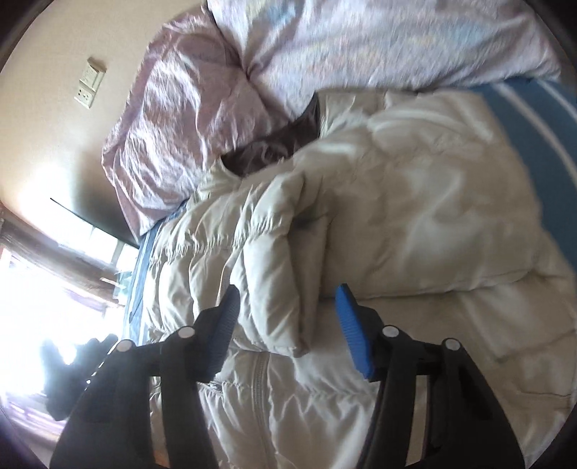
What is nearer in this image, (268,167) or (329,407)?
(329,407)

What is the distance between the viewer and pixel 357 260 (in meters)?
0.15

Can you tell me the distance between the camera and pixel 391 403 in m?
0.04

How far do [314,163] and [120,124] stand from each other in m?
0.52

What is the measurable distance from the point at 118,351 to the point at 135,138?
21.10 inches

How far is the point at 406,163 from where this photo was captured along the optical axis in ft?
0.47

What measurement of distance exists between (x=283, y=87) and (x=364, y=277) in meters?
0.30

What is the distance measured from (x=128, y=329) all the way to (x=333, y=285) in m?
0.62

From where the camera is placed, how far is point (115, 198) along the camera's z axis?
0.84m

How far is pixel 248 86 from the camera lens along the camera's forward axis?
12.21 inches

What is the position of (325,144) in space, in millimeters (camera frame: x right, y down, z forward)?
(40, -99, 224)

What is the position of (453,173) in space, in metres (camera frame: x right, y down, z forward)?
(0.112, -0.042, 0.115)

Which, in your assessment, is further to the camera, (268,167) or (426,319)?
(268,167)

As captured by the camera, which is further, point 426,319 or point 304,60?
point 304,60

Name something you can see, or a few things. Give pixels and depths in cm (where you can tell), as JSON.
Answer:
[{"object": "bright window", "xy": [43, 296]}, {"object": "zipper", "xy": [260, 393], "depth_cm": 14.0}]

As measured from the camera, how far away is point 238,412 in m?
0.14

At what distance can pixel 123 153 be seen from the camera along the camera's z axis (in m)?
0.46

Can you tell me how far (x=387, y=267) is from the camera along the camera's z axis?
13.2cm
